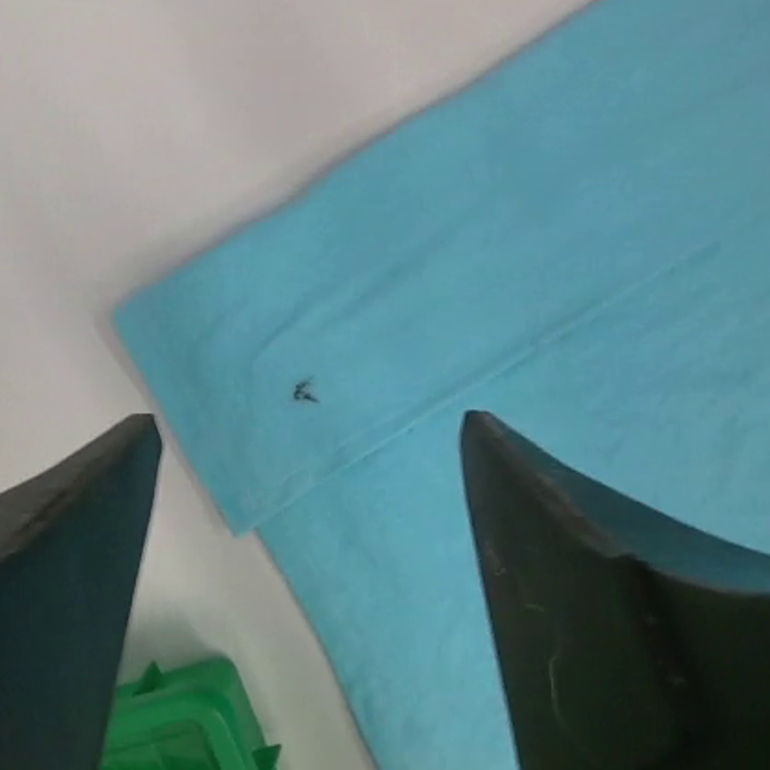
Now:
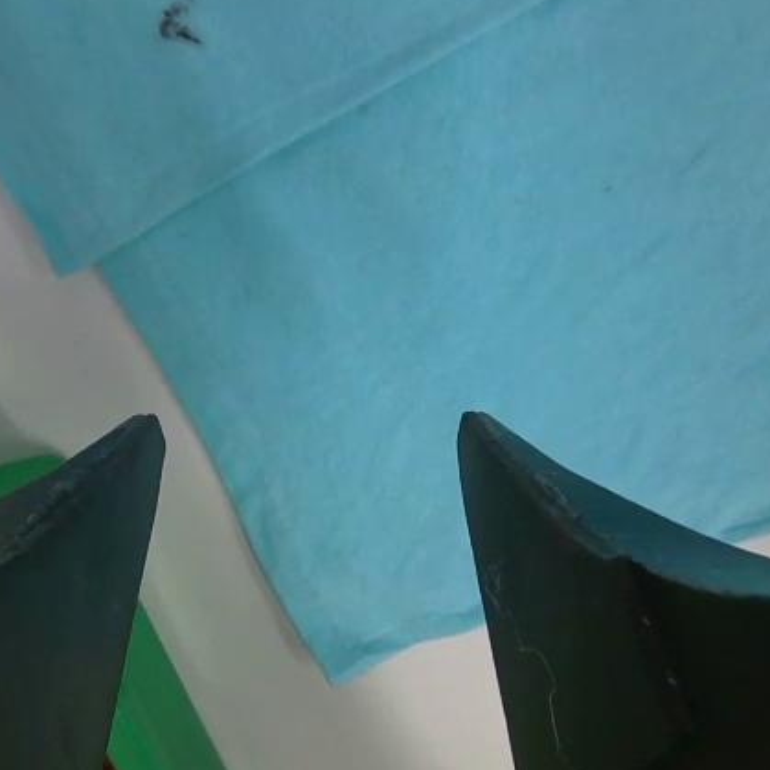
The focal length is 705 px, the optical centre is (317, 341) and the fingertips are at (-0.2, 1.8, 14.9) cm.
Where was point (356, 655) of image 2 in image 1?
out of view
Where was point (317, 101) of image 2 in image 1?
[383, 429]
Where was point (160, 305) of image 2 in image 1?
[294, 553]
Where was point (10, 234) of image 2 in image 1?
[205, 512]
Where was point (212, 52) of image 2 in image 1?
[323, 405]
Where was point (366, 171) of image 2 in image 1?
[415, 466]
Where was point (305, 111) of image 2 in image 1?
[377, 434]
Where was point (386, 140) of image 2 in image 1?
[426, 448]
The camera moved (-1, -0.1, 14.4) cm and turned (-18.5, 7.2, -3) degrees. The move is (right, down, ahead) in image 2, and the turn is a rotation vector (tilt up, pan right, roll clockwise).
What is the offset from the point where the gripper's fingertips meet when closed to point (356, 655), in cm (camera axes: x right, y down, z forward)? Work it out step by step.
Same point in image 1: out of view, so can't triangulate
Estimated depth ≈ 27.0 cm
Right of the camera ≈ 1.5 cm
Down from the camera ≈ 12.2 cm
From the fingertips = (right, down, depth) - fingertips = (1.5, 12.2, 27.0) - (-0.2, 1.8, 14.9) = (1.7, 10.4, 12.1) cm
Between the fingers? no
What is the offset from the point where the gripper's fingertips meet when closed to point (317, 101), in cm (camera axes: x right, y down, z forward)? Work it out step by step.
Same point in image 1: (383, 429)
Lens distortion: small
Corrected for the turn = (383, 429) rotated by (18.5, -7.2, 3) degrees = (295, 200)
Disparity in y = 200 - 101 = 99 px
Pixels from centre = 200 - 341 = -141 px
Depth = (focal length * move down - pixels from centre * move ahead) / disparity = (705 * (-0.1) - (-141) * 14.4) / 99 = (-70.5 - (-2030.4)) / 99 = 1959.9 / 99 = 19.8 cm
Right of the camera = (x - centre x) * depth / focal length = (317 - 317) * 19.8 / 705 = 0.0 cm
Down from the camera = (y - centre y) * depth / focal length = (101 - 341) * 19.8 / 705 = -6.7 cm
From the fingertips = (right, down, depth) - fingertips = (0.0, -6.7, 19.8) - (-0.2, 1.8, 14.9) = (0.2, -8.5, 4.9) cm
Between the fingers? no
